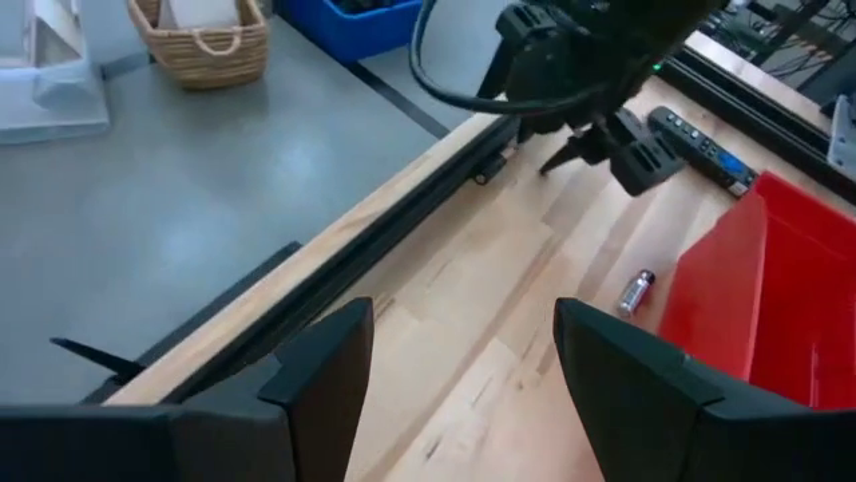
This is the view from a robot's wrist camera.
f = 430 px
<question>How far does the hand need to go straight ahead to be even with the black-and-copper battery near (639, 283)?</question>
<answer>0.220 m in the pointing direction.</answer>
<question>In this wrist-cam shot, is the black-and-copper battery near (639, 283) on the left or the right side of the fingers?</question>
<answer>Right!</answer>
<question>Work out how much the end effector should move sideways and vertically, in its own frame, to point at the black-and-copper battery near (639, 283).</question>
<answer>Shift 0.157 m to the right and 0.092 m down.</answer>
